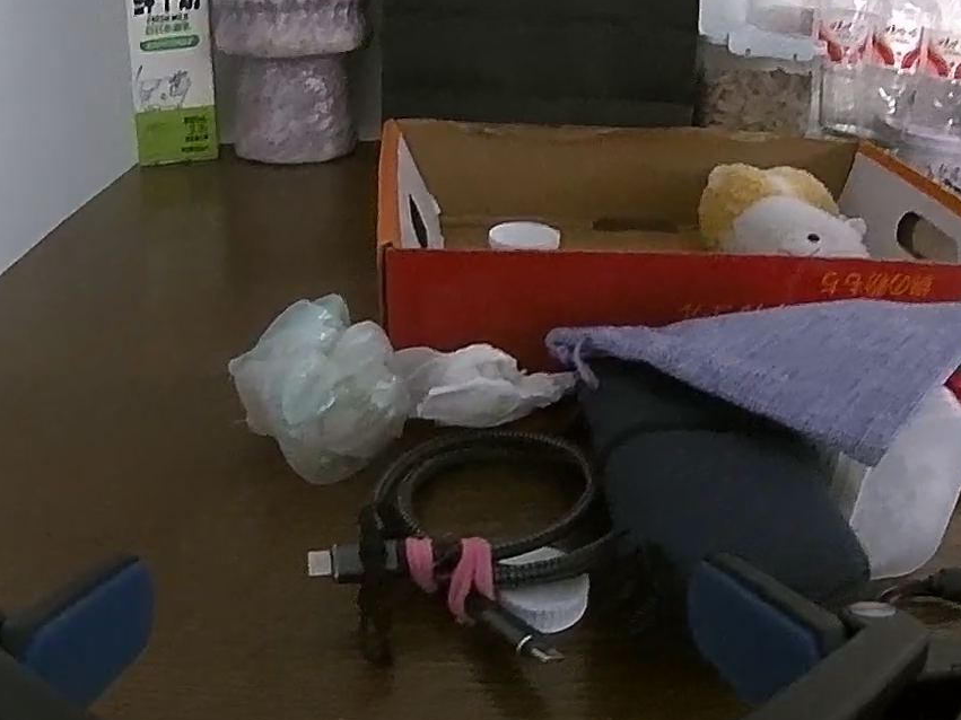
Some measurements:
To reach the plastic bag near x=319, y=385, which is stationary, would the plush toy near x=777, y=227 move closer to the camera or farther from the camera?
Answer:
Closer.
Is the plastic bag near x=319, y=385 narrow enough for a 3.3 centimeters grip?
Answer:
No.
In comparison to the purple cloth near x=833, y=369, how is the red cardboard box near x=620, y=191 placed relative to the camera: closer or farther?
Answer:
Farther.
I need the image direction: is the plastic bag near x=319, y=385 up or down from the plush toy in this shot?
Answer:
Down.
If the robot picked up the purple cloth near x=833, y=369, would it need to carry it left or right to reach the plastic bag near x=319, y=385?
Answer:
Left.
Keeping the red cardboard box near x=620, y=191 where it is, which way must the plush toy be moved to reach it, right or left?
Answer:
Left.
